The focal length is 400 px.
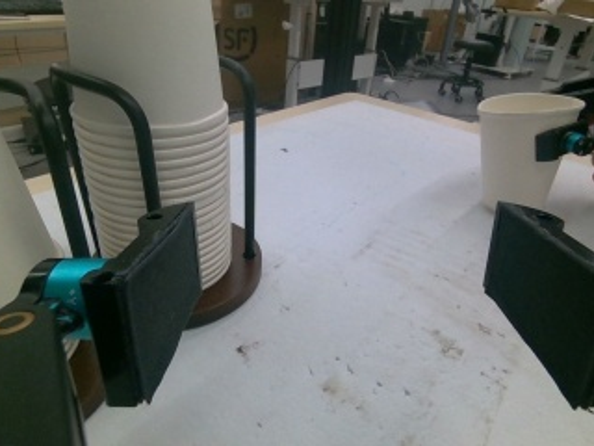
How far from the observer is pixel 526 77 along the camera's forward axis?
400.0cm

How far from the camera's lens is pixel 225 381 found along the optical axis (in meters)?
0.202

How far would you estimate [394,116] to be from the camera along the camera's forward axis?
0.608 m

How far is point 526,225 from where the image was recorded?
0.283 feet

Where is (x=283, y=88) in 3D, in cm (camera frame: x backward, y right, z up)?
(-284.3, -9.5, 94.9)

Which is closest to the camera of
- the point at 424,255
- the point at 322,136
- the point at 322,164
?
the point at 424,255

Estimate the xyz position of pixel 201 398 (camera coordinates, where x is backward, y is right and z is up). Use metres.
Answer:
(-0.193, -0.045, -0.084)

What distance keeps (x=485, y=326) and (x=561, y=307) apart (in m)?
0.189

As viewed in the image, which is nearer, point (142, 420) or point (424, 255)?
point (142, 420)

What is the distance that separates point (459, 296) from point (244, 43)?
260.3cm

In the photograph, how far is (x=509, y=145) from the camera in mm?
331

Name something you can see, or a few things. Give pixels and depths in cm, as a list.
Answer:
- white mat (379, 231): 32.9 cm

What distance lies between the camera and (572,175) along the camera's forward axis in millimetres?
463

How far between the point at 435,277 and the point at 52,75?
25.3 centimetres

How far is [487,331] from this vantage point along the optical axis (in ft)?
0.790

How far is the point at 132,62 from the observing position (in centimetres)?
16.7

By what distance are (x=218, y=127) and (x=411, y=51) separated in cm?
408.4

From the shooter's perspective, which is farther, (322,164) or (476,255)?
(322,164)
